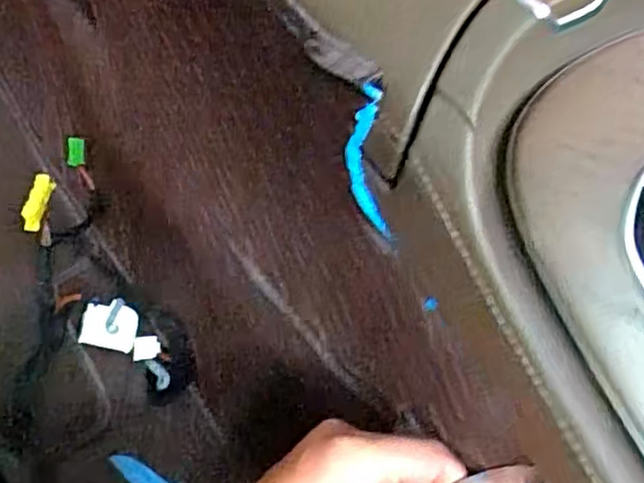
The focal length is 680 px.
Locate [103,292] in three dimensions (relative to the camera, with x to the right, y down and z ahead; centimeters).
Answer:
(-20.7, 4.8, 64.1)

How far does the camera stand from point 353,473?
1.003 feet

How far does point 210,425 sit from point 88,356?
0.433ft

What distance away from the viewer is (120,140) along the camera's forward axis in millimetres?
688

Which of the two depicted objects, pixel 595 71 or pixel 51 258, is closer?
pixel 595 71

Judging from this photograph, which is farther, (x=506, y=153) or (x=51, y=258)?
(x=51, y=258)

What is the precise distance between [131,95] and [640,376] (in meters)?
0.550

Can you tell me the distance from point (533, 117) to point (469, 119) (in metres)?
0.026

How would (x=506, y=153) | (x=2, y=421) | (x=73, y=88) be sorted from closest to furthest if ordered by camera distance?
1. (x=506, y=153)
2. (x=2, y=421)
3. (x=73, y=88)

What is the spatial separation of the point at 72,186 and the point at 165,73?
185 mm

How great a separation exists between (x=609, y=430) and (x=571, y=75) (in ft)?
0.470

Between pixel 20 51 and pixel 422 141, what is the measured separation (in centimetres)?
49.3

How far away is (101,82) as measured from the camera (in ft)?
2.105

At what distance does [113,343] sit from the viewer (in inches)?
24.74

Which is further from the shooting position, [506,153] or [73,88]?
[73,88]

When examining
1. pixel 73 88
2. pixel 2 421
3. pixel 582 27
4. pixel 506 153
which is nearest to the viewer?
pixel 506 153

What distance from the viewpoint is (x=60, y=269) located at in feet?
2.133

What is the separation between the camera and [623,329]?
0.777 feet

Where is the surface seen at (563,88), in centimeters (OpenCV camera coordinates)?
(9.9, -6.3, 27.8)

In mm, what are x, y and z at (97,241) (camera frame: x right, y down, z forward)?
(-216, 0, 654)

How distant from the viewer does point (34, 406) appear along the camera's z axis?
1.954 ft

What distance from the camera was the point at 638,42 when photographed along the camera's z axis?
0.974 ft

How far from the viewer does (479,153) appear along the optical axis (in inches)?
10.61
